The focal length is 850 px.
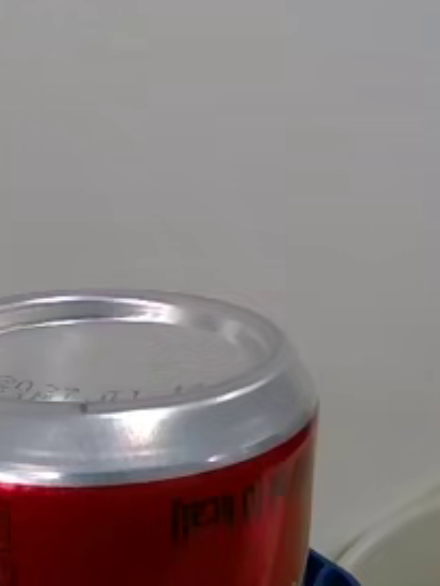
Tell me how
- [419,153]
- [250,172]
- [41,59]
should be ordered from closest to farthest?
[41,59], [250,172], [419,153]

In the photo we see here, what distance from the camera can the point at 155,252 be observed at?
236 millimetres

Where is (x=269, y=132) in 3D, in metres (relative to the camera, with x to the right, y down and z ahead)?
(0.014, -0.047, 0.252)

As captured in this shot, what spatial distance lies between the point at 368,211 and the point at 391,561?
0.138 m

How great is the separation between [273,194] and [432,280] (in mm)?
84

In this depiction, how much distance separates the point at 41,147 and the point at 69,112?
0.012m

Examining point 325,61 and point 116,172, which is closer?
point 116,172

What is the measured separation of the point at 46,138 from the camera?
0.208m

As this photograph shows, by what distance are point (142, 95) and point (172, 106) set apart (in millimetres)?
10

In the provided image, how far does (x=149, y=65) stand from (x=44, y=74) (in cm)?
3.1

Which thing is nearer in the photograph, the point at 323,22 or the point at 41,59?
the point at 41,59

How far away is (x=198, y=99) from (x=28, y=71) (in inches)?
2.03

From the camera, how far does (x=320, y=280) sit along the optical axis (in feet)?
0.916

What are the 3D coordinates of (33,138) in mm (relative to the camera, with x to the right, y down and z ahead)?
(-46, -39, 206)

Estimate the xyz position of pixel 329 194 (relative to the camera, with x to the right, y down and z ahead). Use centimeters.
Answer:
(3.4, -3.1, 27.2)

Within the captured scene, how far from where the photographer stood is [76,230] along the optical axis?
8.62 inches

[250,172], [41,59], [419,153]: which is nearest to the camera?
[41,59]

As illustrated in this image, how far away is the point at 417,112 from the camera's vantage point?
287 mm

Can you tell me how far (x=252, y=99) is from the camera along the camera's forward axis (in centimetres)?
24.5

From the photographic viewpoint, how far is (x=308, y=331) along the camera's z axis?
282 millimetres

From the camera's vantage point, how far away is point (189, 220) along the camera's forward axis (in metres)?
0.241

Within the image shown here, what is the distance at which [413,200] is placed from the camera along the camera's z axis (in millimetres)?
296

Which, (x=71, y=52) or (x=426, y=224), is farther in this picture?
(x=426, y=224)
